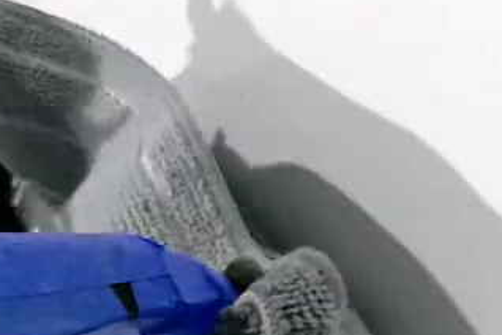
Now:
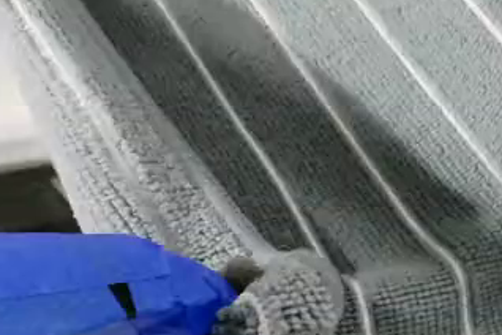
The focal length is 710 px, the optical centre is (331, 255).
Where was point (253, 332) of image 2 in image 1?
moved
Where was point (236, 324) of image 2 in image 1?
moved
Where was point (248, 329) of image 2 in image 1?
moved
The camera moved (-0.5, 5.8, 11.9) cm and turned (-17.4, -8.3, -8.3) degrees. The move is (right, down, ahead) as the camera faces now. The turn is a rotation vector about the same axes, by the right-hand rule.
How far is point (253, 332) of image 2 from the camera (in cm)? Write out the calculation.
In image 1: it moved, so can't triangulate
Depth ≈ 12.2 cm
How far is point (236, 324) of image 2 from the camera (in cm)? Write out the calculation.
In image 1: it moved, so can't triangulate
Depth ≈ 12.2 cm
